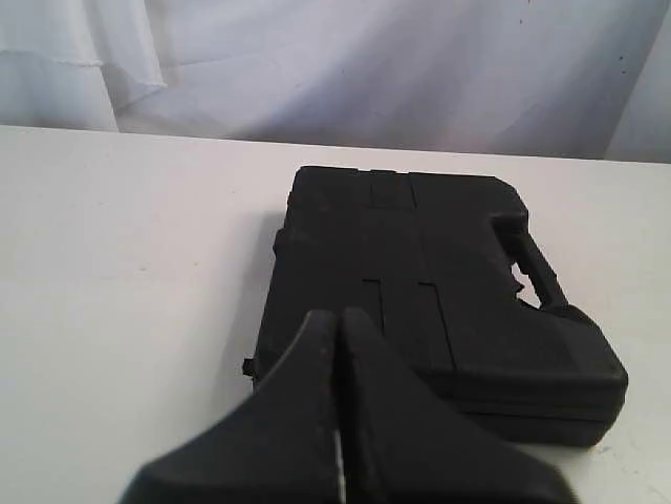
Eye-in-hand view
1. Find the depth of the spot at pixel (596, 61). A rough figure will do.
The depth is 31 inches.
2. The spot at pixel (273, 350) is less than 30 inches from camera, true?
yes
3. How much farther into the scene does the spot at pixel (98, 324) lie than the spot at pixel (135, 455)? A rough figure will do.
Roughly 3 inches.
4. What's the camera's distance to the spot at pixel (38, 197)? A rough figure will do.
21 inches, roughly.
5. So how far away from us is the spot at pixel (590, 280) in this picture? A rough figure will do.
Around 18 inches.
